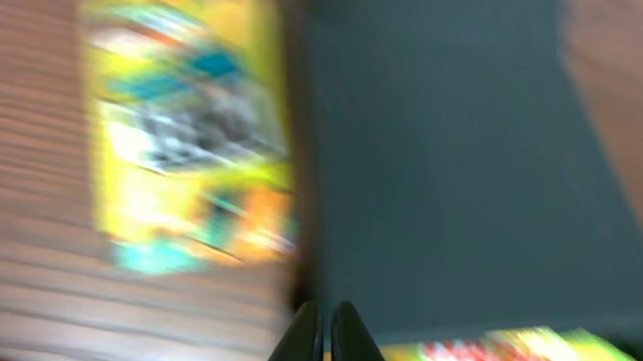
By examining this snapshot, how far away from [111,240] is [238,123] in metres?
0.088

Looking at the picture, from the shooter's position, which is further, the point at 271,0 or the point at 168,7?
the point at 271,0

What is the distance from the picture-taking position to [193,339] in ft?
0.687

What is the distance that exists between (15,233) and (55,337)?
53 millimetres

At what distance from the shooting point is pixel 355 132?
239mm

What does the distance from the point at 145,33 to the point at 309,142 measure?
0.099 metres

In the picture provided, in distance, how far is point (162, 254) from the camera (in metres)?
0.182

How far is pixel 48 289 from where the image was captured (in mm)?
190

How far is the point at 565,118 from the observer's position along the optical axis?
288mm

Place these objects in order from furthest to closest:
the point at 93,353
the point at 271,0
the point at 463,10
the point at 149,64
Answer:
the point at 463,10 → the point at 271,0 → the point at 93,353 → the point at 149,64

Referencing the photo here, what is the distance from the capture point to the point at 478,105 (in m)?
0.265

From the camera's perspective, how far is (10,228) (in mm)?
186

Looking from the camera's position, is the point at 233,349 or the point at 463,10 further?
the point at 463,10

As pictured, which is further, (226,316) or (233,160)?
(226,316)

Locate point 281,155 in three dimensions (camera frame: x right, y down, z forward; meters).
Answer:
(-0.021, -0.013, 0.204)

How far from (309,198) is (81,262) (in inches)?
4.75

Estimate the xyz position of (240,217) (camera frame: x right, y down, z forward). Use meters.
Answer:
(-0.039, 0.018, 0.192)

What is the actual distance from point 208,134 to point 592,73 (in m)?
0.290

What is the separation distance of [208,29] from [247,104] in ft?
0.124

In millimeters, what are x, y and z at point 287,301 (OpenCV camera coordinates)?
(-19, 69, 225)

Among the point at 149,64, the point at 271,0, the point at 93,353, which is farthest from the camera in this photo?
the point at 271,0

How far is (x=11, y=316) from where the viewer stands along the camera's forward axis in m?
0.185

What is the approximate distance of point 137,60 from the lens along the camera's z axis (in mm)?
173
